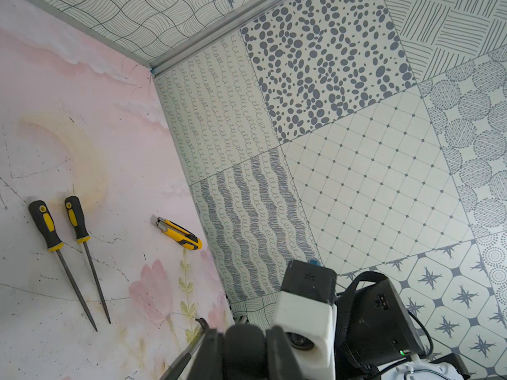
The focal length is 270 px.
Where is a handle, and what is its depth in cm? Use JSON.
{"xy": [39, 212], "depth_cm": 33.2}
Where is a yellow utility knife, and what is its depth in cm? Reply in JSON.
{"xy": [177, 232], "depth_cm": 59.1}
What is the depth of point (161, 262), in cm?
53.8
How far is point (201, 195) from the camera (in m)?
0.819
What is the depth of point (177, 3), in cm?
62.3
